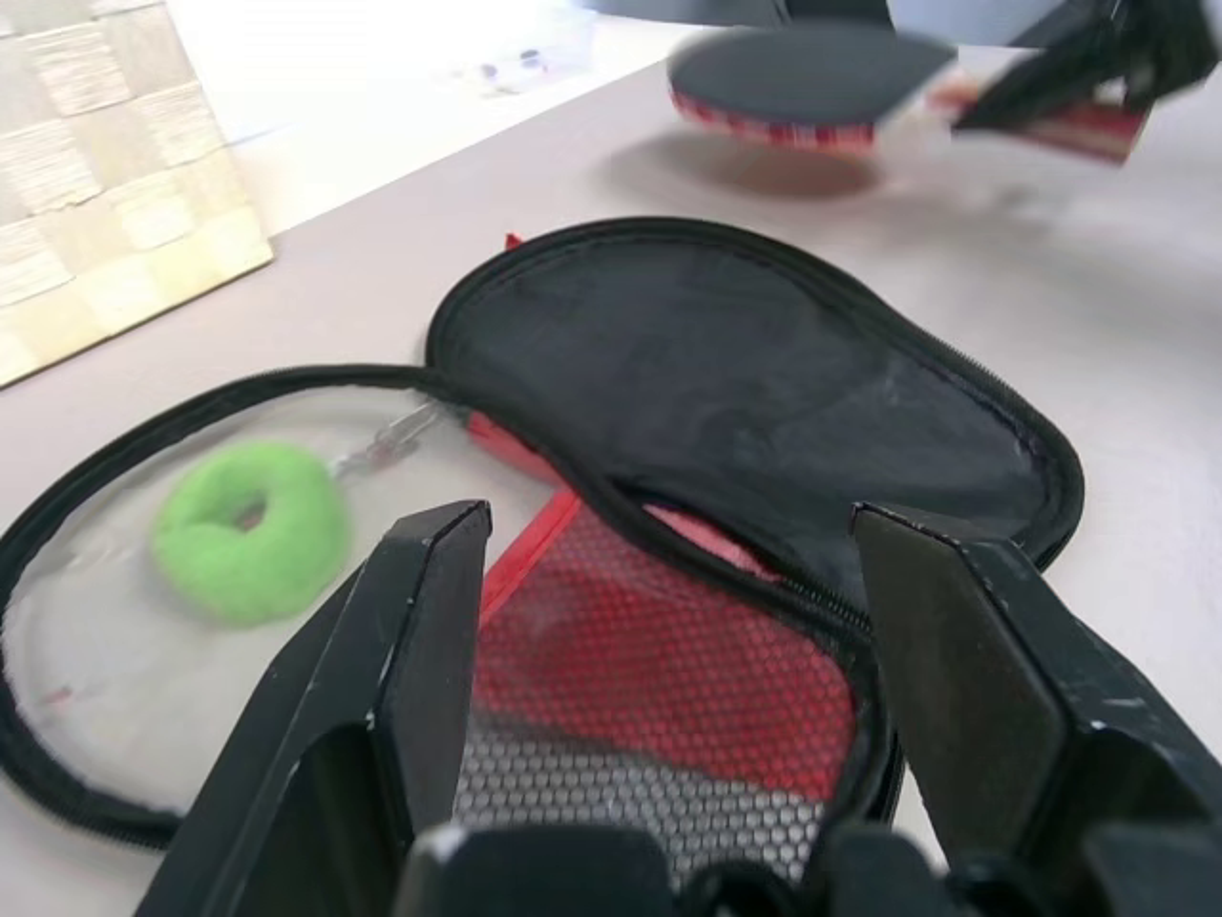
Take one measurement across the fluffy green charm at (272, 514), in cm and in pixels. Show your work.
Actual span ≈ 6.2 cm
Opposite edges: (189, 598), (323, 464)
Span in the image = √((323 - 189)² + (598 - 464)²) = 190 px
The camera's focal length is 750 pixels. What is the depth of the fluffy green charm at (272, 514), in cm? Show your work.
Depth = focal length × actual span / span in the image = 750 × 6.2 / 190 = 24.5 cm
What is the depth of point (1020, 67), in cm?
34.2
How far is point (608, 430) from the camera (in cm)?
28.0
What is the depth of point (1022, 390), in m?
0.293
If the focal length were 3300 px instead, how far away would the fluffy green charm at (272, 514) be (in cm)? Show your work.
Depth = focal length × actual span / span in the image = 3300 × 6.2 / 190 = 107.7 cm
